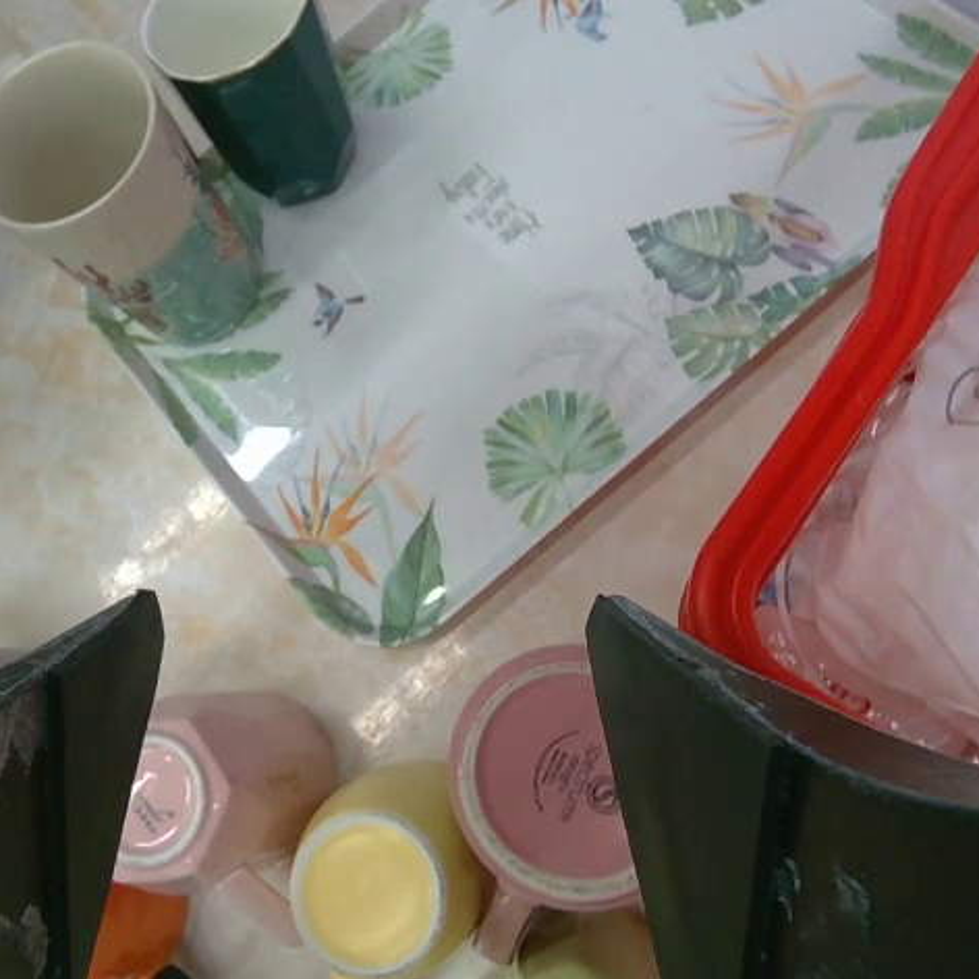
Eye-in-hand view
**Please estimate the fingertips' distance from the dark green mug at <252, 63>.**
approx 31.0 cm

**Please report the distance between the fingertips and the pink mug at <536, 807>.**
Approximately 15.3 cm.

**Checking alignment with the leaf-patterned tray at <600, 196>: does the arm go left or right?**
Right.

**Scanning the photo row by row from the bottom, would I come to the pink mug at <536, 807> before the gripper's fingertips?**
Yes.

